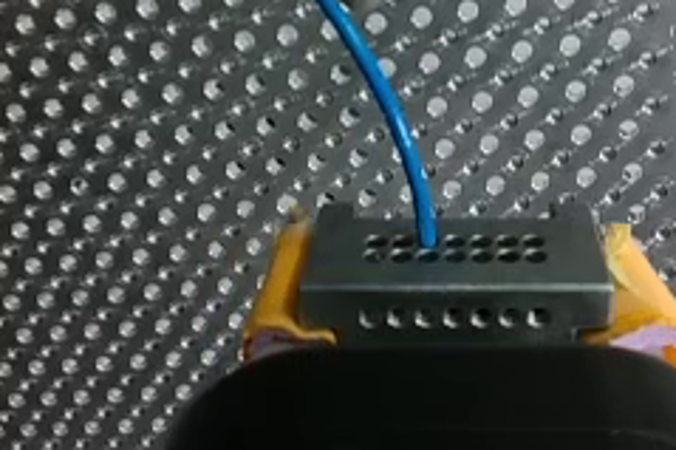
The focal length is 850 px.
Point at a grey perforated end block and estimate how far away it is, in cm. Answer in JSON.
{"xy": [507, 287], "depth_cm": 10.9}
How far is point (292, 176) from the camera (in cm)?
39.3
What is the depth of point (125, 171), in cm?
40.6
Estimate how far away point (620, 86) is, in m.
0.357
